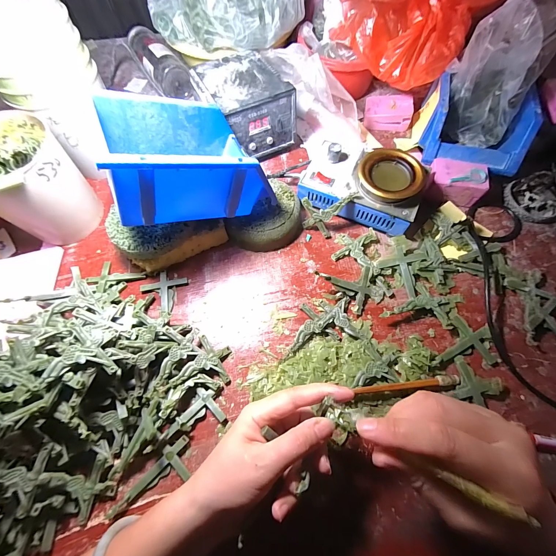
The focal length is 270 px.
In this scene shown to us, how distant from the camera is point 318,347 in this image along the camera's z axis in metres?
0.307

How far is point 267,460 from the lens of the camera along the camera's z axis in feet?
0.636

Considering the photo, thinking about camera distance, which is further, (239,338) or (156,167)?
(239,338)

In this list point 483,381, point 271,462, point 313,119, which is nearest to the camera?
point 271,462

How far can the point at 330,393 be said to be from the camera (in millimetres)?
215

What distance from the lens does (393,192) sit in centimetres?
32.7

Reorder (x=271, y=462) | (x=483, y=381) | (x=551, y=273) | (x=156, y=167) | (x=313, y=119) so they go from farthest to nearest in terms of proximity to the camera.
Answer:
(x=313, y=119) > (x=551, y=273) > (x=483, y=381) > (x=156, y=167) > (x=271, y=462)

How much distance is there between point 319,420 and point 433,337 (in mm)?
181

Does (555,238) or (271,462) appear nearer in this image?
(271,462)

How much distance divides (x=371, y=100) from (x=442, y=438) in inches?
19.22

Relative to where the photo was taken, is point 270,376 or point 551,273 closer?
point 270,376

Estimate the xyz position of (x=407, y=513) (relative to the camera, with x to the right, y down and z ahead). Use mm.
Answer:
(118, 216, 245)

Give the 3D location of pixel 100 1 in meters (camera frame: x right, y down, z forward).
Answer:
(-0.561, -0.869, 0.856)

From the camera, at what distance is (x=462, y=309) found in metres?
0.327

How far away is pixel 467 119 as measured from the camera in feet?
1.294

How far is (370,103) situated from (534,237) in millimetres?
309

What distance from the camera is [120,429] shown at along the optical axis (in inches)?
10.23

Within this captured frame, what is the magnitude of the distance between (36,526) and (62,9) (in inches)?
19.93

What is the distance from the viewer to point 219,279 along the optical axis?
1.141ft

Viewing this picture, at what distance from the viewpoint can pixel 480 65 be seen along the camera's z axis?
1.111ft

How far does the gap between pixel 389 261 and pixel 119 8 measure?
1.201m

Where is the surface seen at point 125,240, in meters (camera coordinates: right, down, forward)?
(-0.175, -0.043, 0.306)

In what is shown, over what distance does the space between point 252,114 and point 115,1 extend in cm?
96.2
